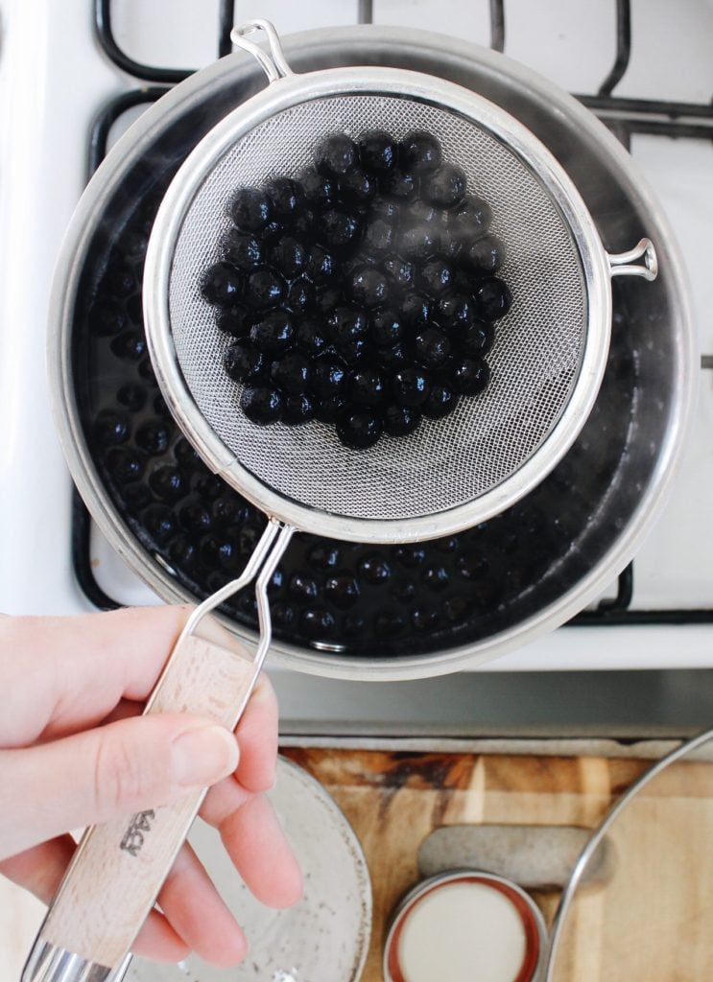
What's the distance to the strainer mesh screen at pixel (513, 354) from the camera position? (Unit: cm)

About 37.6 cm

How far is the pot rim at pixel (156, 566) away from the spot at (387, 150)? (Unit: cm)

About 13.0 cm

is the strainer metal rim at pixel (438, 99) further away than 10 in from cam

Yes

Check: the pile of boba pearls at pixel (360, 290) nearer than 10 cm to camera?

No

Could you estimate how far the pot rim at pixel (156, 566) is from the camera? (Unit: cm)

About 36.6 cm

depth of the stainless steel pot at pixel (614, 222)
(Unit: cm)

About 37.1 cm

